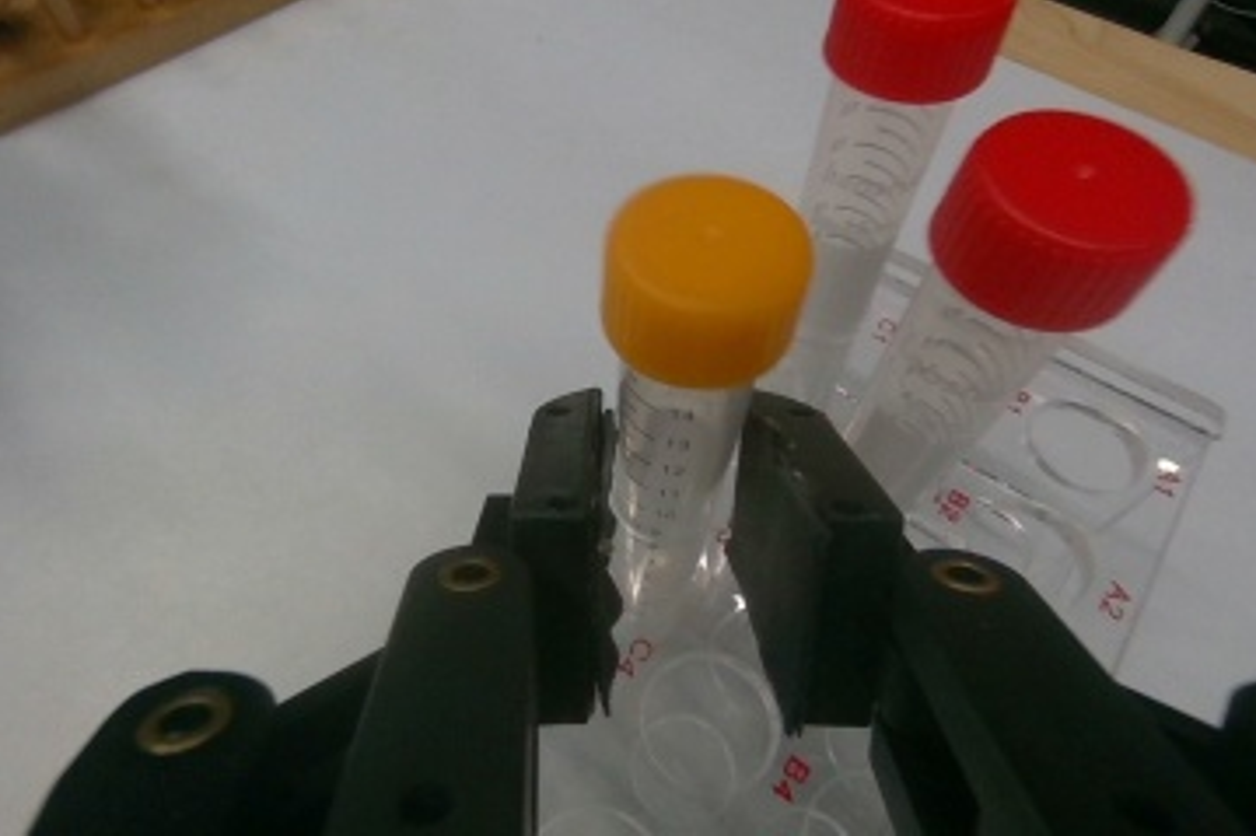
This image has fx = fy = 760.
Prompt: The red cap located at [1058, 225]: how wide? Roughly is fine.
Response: Roughly 19 mm

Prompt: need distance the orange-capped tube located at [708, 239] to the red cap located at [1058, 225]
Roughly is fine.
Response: Roughly 34 mm

